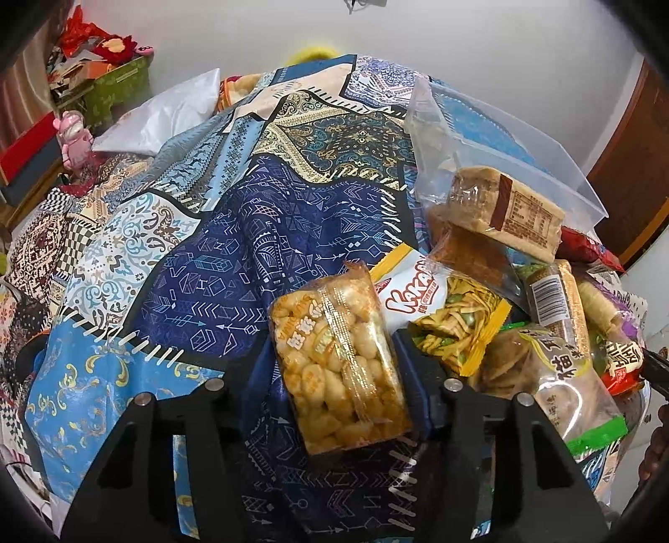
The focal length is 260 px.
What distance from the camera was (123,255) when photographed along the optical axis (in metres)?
0.157

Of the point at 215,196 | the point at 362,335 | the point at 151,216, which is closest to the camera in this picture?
the point at 362,335

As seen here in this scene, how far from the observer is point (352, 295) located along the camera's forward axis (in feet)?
0.343

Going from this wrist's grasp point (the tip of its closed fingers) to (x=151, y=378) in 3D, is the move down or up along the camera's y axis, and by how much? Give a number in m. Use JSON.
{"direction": "down", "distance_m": 0.028}

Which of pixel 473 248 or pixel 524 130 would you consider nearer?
pixel 473 248

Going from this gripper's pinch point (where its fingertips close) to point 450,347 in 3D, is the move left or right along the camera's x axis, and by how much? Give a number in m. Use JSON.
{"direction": "right", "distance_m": 0.052}

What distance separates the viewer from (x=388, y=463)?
3.66 inches

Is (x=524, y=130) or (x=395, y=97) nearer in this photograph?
(x=524, y=130)

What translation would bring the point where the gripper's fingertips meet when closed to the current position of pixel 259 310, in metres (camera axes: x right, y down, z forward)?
(-0.042, -0.012, 0.007)

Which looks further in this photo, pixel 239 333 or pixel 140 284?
pixel 140 284

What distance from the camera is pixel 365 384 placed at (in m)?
0.091

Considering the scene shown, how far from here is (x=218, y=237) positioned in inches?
6.87

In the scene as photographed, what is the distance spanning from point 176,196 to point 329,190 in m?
0.151

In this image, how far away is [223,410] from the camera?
65mm

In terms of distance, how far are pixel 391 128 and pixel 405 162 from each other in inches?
3.15

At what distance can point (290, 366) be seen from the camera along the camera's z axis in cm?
9.7

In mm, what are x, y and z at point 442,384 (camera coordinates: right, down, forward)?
(35, 38, 74)

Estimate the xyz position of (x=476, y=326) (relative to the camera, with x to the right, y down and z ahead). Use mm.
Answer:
(68, 27, 108)

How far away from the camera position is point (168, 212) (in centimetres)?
20.0

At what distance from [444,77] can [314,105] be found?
4.029 feet

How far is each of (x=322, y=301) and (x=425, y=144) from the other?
7.36 inches

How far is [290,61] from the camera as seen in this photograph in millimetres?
962

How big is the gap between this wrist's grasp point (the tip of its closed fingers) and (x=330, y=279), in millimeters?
36

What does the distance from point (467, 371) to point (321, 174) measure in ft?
0.700

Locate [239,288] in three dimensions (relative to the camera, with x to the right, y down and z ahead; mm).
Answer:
(-57, 11, 147)

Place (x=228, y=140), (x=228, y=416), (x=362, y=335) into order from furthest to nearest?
(x=228, y=140)
(x=362, y=335)
(x=228, y=416)

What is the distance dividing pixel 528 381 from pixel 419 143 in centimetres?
22.7
